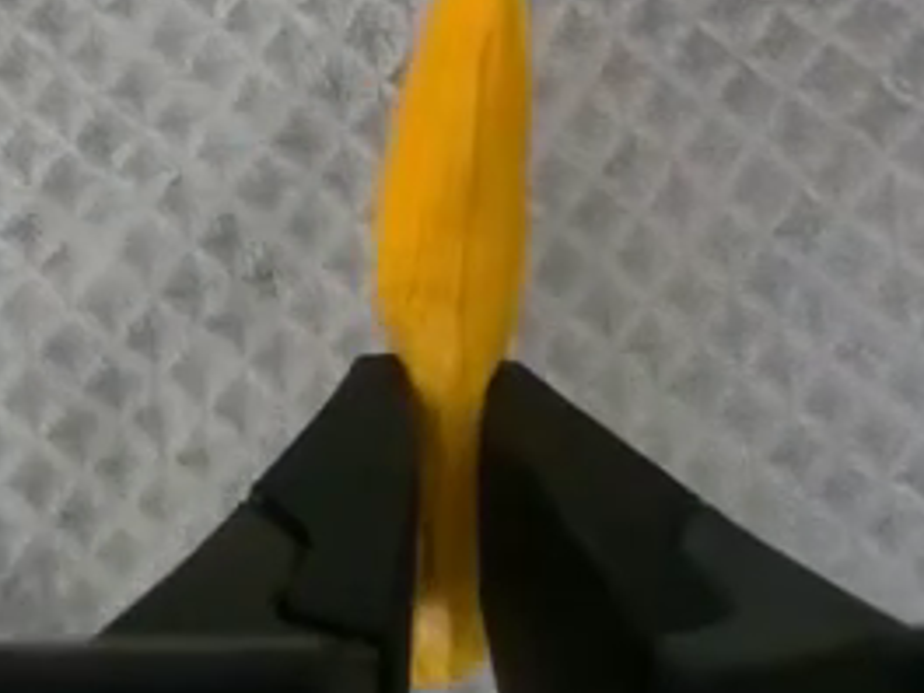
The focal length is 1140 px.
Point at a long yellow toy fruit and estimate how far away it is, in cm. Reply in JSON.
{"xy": [453, 201], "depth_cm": 10.5}
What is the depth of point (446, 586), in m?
0.10
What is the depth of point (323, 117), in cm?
13.8
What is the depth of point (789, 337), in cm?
13.1
